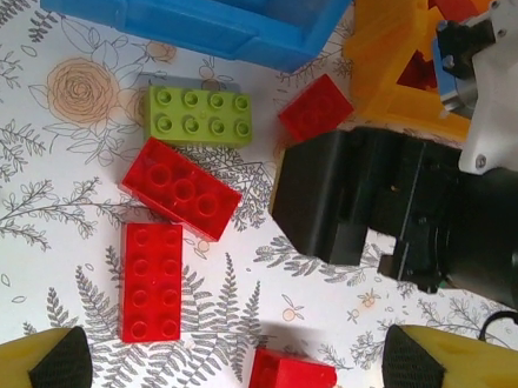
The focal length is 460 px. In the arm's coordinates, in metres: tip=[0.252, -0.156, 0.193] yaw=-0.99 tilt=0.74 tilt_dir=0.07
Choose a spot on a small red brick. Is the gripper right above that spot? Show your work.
Small red brick: pixel (293, 385)
Spot straight below the gripper: (104, 294)
Gap right in the picture ≈ 0.101 m
Gap up in the picture ≈ -0.052 m
Picture right, in the arm's axes = (cos(yaw), sin(yaw)) = (cos(-0.99), sin(-0.99)) = (0.549, -0.836)
Picture up, in the arm's axes = (-sin(yaw), cos(yaw)) = (0.836, 0.549)
Move = gap right * picture right + gap up * picture up = 0.101 * (0.549, -0.836) + (-0.052) * (0.836, 0.549) = (0.012, -0.113) m
Goal = tip + move = (0.252, -0.156) + (0.012, -0.113) = (0.264, -0.269) m
Length of the move = sqrt(0.012^2 + (-0.113)^2) = 0.114 m
Lined up (within 0.02 m)? 0.114 >= 0.02, so no
